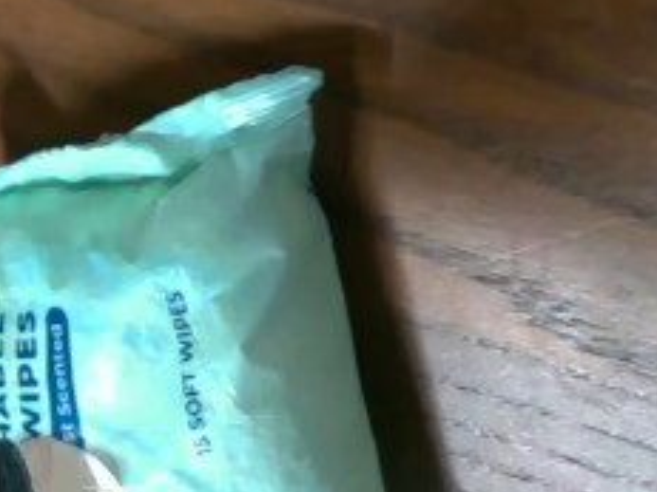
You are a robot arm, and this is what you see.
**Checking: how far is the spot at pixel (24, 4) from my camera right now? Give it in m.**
approx. 0.152 m

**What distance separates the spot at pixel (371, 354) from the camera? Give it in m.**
approx. 0.140 m

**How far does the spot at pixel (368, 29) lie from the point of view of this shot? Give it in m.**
approx. 0.123 m

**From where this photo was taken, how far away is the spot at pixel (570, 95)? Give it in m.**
approx. 0.112 m

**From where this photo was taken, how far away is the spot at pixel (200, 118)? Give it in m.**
approx. 0.122 m

